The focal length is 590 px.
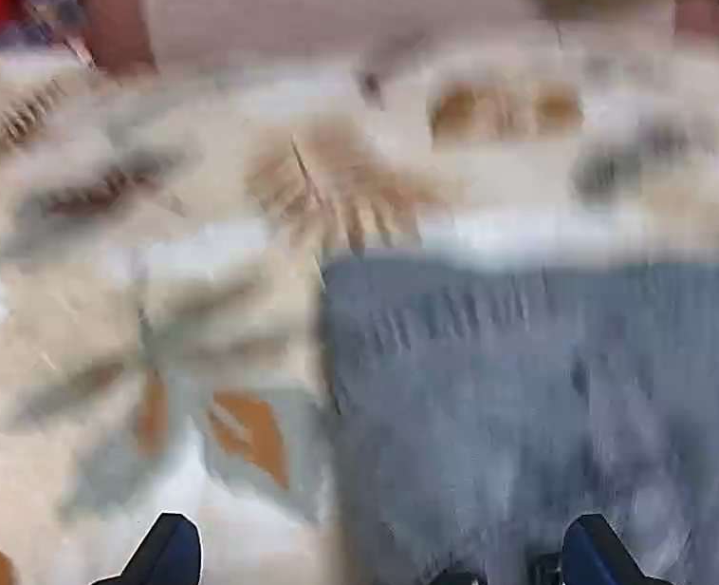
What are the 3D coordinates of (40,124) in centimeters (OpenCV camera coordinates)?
(-32.4, -18.0, 51.5)

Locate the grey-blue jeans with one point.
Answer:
(609, 439)

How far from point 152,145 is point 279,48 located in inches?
9.96

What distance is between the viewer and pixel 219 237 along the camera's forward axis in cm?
32.7

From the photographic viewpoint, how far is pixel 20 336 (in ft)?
0.901

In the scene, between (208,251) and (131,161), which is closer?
(208,251)

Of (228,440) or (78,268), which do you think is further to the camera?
(78,268)

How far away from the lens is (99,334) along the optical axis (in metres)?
0.272

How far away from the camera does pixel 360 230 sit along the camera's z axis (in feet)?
1.070

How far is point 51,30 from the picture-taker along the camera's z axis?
595 mm

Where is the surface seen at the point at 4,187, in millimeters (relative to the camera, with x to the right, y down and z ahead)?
(-292, -95, 412)

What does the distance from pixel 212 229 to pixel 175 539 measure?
0.838 feet

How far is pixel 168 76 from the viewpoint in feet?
1.881

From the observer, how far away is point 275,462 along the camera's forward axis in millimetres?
215

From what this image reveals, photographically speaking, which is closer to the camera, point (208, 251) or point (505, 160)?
point (208, 251)

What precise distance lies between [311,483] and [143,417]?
0.081 m

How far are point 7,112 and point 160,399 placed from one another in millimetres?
468

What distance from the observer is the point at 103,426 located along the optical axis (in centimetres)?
22.9
